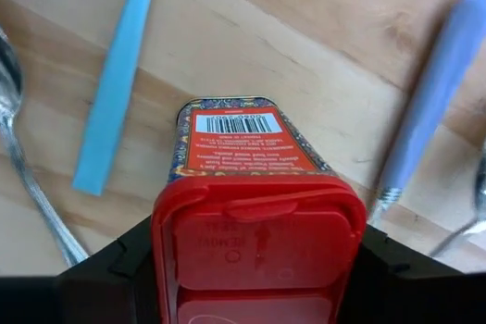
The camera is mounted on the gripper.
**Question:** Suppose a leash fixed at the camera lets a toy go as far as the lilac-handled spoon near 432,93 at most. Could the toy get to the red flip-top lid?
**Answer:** yes

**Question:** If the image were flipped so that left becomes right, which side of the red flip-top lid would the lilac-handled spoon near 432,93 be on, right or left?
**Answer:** left

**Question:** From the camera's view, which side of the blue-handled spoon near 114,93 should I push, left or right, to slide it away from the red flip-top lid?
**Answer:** right

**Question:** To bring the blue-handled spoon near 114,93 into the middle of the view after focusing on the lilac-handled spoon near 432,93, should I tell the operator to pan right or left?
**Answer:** left

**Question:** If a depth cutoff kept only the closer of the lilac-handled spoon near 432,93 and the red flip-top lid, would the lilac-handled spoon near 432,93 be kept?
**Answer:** no

